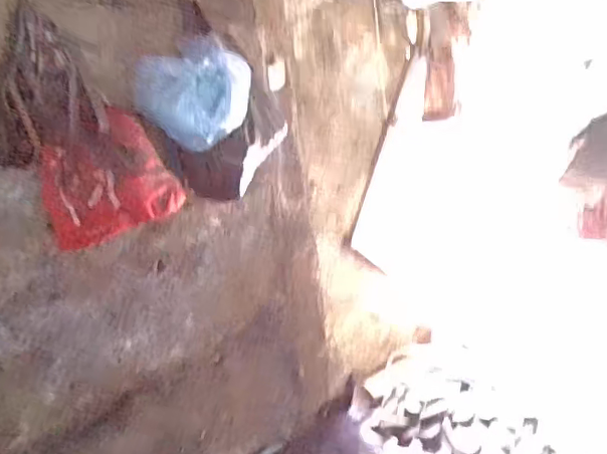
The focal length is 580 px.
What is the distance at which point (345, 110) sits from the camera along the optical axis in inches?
87.43

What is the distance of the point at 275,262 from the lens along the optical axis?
6.977 ft

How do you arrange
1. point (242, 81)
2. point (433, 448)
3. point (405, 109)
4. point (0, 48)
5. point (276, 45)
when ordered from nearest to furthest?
point (0, 48) < point (242, 81) < point (276, 45) < point (433, 448) < point (405, 109)

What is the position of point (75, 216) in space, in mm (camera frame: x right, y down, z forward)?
(-566, -26, 1453)

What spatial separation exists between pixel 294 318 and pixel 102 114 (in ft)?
3.71

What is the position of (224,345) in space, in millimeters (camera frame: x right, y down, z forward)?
(-286, 429, 2122)

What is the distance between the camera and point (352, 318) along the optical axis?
241.1 centimetres

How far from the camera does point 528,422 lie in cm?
219.5

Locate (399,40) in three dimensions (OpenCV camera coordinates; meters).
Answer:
(0.384, -0.746, 2.339)

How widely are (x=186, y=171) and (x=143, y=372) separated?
2.406ft

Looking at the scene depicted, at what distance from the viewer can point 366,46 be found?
2.23 m

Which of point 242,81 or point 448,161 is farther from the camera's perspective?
point 448,161

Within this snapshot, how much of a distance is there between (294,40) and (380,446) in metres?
1.50

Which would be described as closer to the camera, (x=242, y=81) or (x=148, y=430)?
(x=242, y=81)

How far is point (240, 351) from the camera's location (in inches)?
85.06

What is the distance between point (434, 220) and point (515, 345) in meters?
0.61

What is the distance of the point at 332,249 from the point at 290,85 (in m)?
0.65

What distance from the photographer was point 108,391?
6.166ft

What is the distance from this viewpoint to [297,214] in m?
2.14

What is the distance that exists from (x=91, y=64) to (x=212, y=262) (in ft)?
2.46

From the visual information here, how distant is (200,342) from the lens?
2058mm

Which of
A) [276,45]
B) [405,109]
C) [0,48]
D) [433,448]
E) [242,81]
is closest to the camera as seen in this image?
[0,48]

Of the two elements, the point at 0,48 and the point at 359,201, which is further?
the point at 359,201
